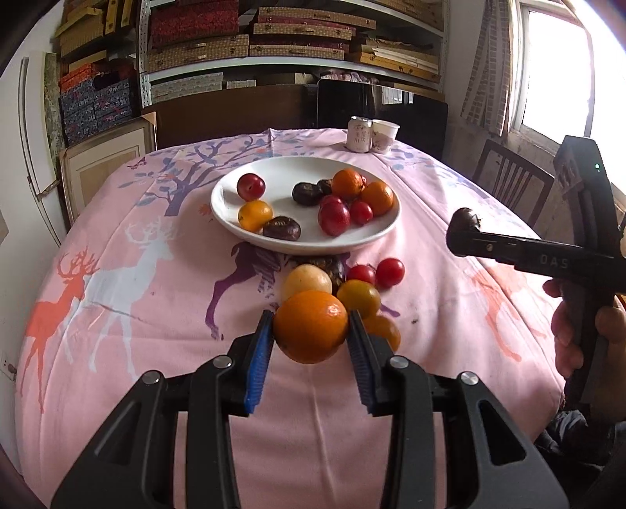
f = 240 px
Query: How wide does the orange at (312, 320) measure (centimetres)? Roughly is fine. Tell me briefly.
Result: The estimated width of the orange at (312, 320) is 4 cm.
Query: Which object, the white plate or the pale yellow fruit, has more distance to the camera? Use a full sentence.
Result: Measured from the camera, the farther of the white plate and the pale yellow fruit is the white plate.
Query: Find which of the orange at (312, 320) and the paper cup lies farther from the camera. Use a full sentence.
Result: In terms of distance to the camera, between the orange at (312, 320) and the paper cup the larger belongs to the paper cup.
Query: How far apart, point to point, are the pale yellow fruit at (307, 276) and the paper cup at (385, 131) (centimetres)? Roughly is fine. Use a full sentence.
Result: The paper cup at (385, 131) lies at a distance from the pale yellow fruit at (307, 276) of about 52 cm.
